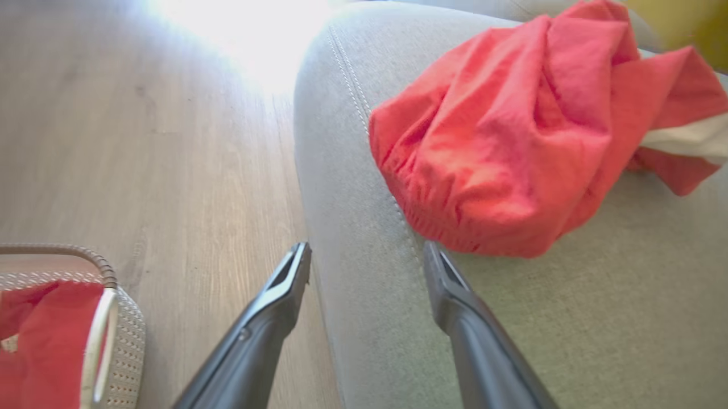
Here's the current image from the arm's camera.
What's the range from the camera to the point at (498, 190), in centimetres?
11.7 centimetres.
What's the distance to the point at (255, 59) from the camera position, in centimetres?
87.4 centimetres.
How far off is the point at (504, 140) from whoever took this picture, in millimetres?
124 millimetres.
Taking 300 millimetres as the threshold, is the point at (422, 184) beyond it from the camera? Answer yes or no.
No.
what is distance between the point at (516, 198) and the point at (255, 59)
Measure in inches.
38.2 inches.
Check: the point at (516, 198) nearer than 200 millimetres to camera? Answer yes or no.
Yes.
